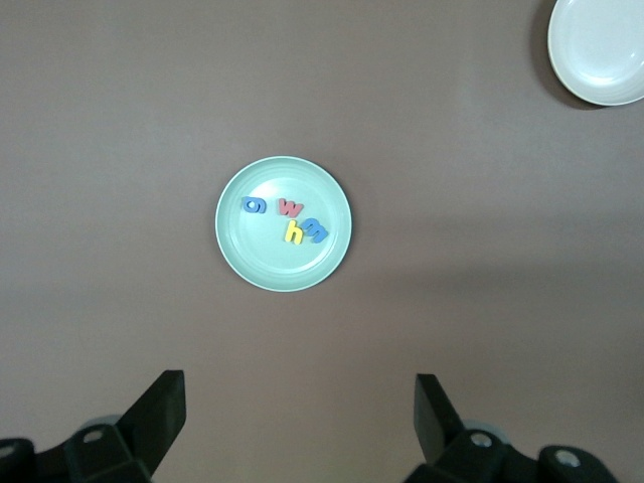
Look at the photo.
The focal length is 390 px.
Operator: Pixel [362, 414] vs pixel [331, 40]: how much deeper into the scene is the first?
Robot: The difference in camera distance, pixel [362, 414] minus pixel [331, 40], is 8.6 cm.
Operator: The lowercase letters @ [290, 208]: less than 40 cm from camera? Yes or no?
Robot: No.
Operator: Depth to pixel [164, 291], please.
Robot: The estimated depth of pixel [164, 291] from the camera is 60.9 cm.
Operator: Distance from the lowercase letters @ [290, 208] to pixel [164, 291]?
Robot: The distance separating pixel [164, 291] and the lowercase letters @ [290, 208] is roughly 23.7 cm.
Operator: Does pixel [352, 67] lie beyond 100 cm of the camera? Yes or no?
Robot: No.
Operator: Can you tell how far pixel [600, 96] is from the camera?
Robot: The distance between the camera and pixel [600, 96] comes out to 57.2 cm.
